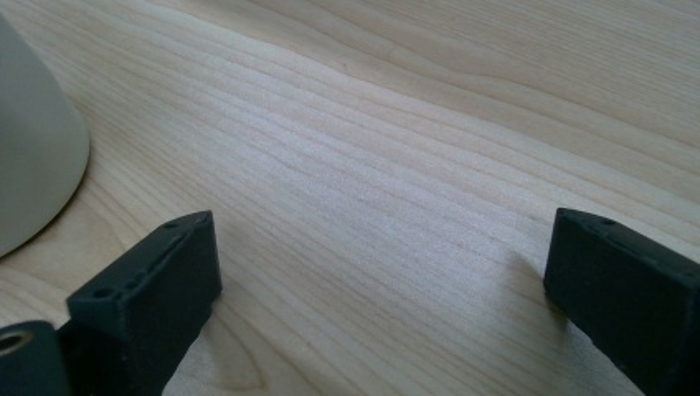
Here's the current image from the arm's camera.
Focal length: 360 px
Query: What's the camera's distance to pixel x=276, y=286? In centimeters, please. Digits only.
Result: 9.9
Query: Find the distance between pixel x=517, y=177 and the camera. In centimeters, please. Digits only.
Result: 11.5
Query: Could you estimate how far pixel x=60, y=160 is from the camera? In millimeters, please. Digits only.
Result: 103
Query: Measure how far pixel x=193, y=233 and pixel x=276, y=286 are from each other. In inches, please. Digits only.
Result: 1.3
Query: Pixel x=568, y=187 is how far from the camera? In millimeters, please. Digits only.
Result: 113
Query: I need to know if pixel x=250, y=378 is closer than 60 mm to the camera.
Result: no
